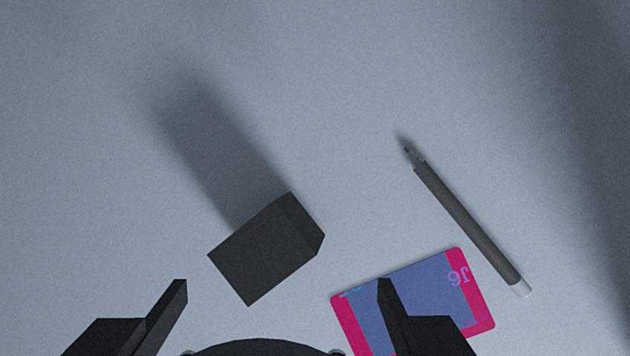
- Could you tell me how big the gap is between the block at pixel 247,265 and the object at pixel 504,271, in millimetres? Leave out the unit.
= 65
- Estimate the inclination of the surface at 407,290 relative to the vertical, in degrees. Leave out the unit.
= 90
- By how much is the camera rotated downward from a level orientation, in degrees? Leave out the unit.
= 82
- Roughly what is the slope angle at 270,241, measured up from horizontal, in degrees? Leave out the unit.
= 0
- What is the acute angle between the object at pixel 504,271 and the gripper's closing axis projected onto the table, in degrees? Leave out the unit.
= 50
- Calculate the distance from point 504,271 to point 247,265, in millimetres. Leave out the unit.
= 143
